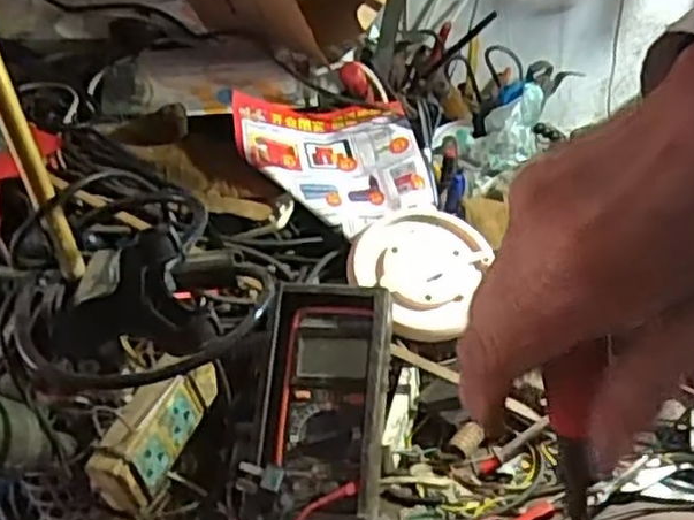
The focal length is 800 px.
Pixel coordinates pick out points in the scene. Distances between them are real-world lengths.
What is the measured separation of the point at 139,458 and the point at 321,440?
147mm

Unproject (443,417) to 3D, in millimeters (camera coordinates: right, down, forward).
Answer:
(92, 145, 731)

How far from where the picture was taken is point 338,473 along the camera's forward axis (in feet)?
2.163

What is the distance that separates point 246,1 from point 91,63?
0.247 meters

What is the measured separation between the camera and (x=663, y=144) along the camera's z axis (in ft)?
0.776

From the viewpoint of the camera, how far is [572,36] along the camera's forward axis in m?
1.041

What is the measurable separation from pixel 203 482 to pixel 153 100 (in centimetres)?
46.2

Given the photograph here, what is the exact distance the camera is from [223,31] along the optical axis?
1042 mm

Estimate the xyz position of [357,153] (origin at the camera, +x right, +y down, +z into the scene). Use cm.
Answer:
(1.7, -12.2, 92.0)

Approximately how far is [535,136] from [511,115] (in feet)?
0.146

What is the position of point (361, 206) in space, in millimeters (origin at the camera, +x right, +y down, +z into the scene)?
(20, -57, 860)

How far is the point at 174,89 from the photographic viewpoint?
95.5 cm

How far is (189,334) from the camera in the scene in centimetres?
45.1

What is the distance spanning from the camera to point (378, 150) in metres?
0.914

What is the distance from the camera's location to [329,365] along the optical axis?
0.689 m

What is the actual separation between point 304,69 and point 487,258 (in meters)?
0.375

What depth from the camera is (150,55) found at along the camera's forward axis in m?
0.969

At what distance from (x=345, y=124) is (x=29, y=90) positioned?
36.7 cm
